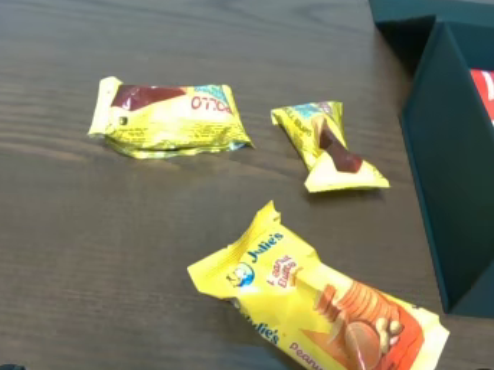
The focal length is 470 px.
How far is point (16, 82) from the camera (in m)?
0.362
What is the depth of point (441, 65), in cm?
30.3
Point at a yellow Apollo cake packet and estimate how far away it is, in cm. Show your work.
Position in the image: (156, 120)
Edges: (94, 114), (240, 126)
Apparent size = √((240 − 94)² + (126 − 114)²) = 146 px
True size ≈ 9.5 cm
Depth = focal length × true size / apparent size = 470 × 9.5 / 146 = 30.6 cm
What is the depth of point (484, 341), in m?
0.245
